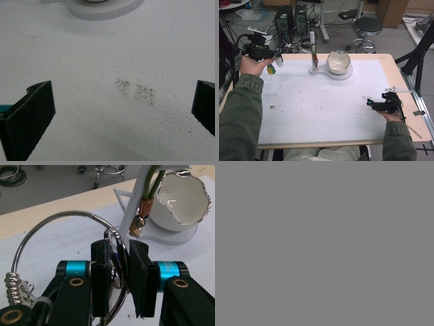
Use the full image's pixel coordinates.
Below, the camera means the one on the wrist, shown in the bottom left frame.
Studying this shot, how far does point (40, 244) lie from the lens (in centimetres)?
35.2

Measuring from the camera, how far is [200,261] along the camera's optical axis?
402mm

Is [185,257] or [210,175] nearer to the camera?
[185,257]

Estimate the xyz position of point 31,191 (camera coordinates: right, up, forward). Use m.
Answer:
(-0.561, 0.402, 1.264)

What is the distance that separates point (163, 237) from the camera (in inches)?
15.80

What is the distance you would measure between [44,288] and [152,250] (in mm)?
239

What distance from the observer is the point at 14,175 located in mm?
1308

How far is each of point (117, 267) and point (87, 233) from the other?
0.283 m

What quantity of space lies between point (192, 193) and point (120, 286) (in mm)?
374

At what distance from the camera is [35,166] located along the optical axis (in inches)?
55.65

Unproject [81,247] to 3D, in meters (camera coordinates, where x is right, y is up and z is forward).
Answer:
(-0.056, -0.004, 0.365)

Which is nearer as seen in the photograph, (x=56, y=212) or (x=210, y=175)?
(x=56, y=212)

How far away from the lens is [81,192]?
1342mm

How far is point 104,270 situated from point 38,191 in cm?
136.5

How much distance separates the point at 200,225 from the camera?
46.5 centimetres

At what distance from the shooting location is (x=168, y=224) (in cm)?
37.3

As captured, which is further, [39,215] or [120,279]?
[39,215]

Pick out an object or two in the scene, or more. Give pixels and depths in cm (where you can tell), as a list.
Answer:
- white stand [140, 194]: 26.7 cm
- small coil [13, 288]
- metal key ring [51, 220]
